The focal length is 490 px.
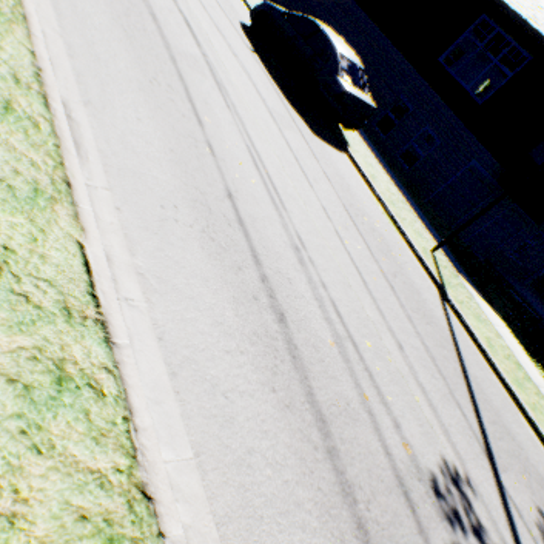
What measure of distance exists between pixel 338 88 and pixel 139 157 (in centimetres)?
860

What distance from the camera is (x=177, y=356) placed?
393 cm

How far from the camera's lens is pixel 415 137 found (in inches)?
777

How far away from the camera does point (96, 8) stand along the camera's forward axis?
7.59 meters

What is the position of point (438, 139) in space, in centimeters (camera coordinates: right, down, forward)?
(625, -492, 1907)

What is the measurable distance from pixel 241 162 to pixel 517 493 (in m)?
6.26

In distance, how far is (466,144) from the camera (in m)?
18.4

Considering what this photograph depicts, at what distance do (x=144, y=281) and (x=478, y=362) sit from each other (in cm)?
777

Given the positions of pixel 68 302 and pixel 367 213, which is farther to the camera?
pixel 367 213

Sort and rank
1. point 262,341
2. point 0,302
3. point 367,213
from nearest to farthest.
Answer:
point 0,302, point 262,341, point 367,213

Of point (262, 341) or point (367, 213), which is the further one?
point (367, 213)

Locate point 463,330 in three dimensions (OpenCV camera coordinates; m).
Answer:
(4.05, 1.28, 10.51)

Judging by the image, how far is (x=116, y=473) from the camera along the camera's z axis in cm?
277

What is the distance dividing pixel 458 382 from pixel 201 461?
5979 mm

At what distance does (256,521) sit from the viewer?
133 inches

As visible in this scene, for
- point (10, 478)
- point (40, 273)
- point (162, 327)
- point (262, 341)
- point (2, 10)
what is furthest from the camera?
point (2, 10)

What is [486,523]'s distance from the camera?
18.7ft

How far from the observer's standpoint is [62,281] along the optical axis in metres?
3.44

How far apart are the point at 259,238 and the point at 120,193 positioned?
204cm

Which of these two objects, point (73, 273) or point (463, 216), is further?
point (463, 216)

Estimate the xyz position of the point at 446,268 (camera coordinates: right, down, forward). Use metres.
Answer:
(4.41, -0.04, 12.66)

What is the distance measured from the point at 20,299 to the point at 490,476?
6.36 m

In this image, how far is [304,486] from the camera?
3.96 m
